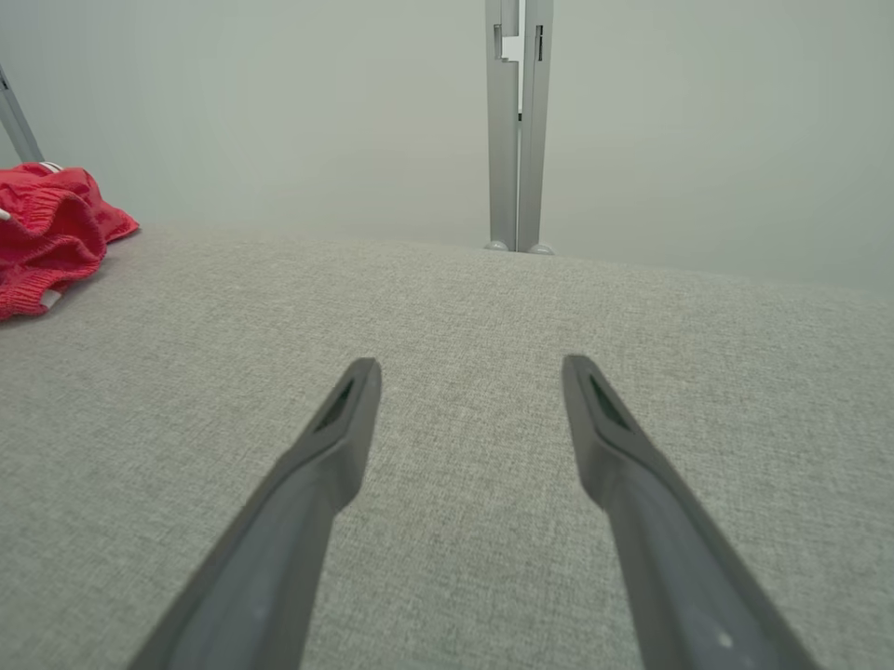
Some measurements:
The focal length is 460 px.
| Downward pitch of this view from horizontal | 34° |
